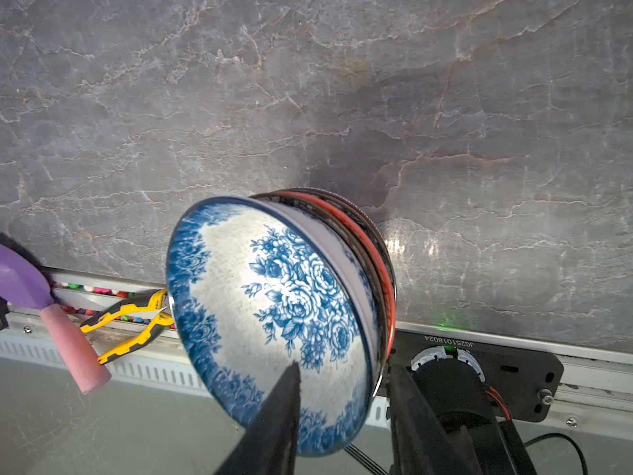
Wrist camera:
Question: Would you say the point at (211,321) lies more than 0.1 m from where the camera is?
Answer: yep

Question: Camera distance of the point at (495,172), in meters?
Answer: 0.186 m

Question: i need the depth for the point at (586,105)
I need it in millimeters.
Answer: 159 mm

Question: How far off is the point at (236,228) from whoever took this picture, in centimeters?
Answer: 14.6 cm

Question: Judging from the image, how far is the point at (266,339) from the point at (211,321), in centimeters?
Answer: 3.3 cm

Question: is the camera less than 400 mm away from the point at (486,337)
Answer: yep

